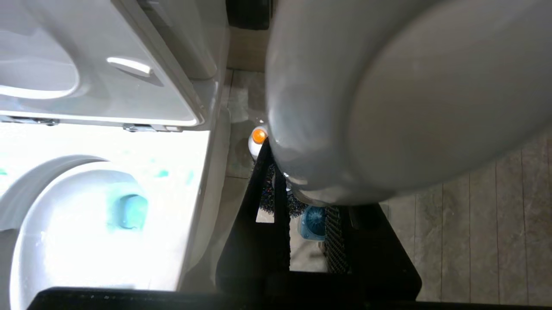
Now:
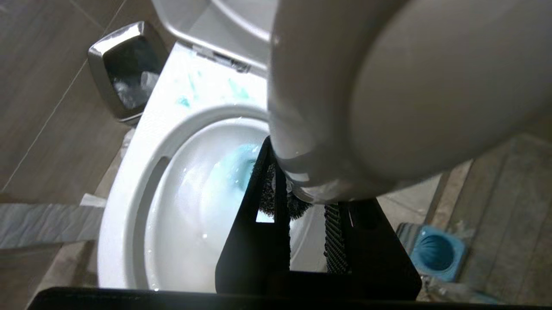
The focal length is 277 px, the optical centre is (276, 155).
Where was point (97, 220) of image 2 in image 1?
out of view
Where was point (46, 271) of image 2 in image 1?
out of view
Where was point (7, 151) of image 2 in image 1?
out of view
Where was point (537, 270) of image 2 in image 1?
[424, 202]
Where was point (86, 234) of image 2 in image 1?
out of view
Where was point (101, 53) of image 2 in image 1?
out of view
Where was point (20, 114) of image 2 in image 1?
out of view
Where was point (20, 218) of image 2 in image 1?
out of view
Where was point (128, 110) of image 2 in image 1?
out of view
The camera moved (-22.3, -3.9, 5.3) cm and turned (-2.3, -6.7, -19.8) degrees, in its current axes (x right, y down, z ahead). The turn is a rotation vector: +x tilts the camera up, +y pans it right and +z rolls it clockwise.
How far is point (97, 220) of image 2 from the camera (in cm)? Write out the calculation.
In image 1: out of view, so can't triangulate
Depth ≈ 79.4 cm
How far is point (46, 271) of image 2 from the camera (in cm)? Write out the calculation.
In image 1: out of view, so can't triangulate
Depth ≈ 86.1 cm
